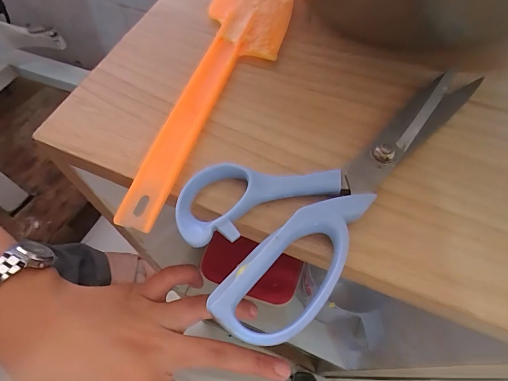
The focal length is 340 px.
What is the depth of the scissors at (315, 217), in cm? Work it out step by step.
Edges: (450, 72), (257, 345)
Actual span parallel to the image plane ~ 17.3 cm
Span in the image = sqrt((450 - 257)**2 + (345 - 72)**2) = 334 px
Depth = focal length * actual span / span in the image = 340 * 17.3 / 334 = 17.6 cm
